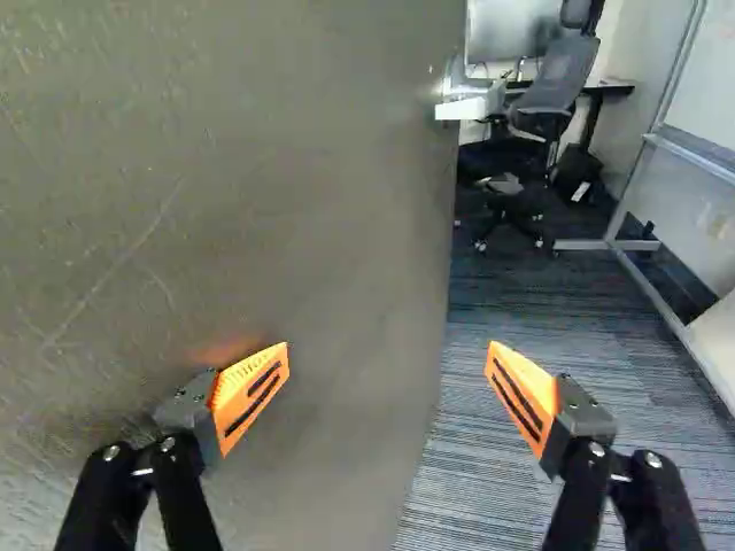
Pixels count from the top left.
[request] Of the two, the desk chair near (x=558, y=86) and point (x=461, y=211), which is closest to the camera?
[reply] The desk chair near (x=558, y=86)
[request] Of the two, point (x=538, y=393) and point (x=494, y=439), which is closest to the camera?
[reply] Point (x=538, y=393)
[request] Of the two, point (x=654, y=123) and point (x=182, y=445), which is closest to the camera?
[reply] Point (x=182, y=445)
